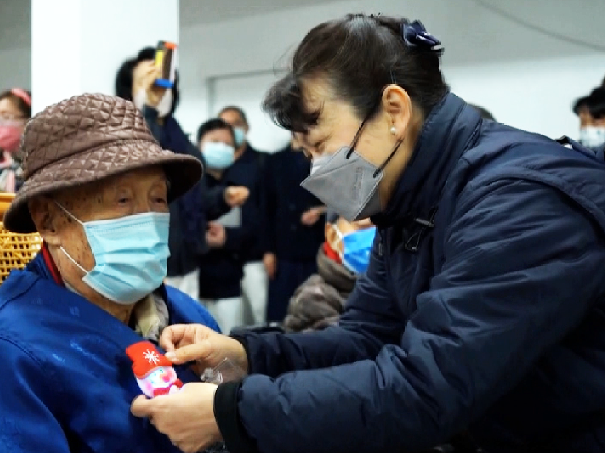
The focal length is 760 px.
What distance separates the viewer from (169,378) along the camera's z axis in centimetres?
121

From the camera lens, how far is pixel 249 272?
203 inches

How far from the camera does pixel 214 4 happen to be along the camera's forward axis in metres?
5.79

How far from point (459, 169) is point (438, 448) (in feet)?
4.51

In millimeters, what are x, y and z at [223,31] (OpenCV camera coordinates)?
(-657, -1612, 6260)

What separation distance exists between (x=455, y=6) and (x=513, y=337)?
13.9 feet

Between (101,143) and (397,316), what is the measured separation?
2.34 ft

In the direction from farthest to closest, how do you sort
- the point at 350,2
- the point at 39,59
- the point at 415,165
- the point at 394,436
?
the point at 350,2 > the point at 39,59 > the point at 415,165 > the point at 394,436

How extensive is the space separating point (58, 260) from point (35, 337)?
0.18 meters

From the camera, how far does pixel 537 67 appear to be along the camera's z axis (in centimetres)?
478

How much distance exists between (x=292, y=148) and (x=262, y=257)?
75 centimetres

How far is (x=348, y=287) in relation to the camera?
2.66m

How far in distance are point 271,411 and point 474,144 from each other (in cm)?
55

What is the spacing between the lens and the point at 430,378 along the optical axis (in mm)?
1015

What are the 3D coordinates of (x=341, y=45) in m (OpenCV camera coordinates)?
(0.06, -0.30, 1.24)

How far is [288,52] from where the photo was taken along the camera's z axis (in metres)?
1.39

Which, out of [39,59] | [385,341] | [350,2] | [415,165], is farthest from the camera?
[350,2]

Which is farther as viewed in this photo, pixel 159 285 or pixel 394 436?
pixel 159 285

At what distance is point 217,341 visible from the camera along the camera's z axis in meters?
1.40

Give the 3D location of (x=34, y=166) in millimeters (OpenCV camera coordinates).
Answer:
(-446, -100, 1255)

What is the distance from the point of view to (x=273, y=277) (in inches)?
194

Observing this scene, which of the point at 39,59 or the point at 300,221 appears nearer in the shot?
the point at 39,59

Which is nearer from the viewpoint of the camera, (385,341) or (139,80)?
(385,341)
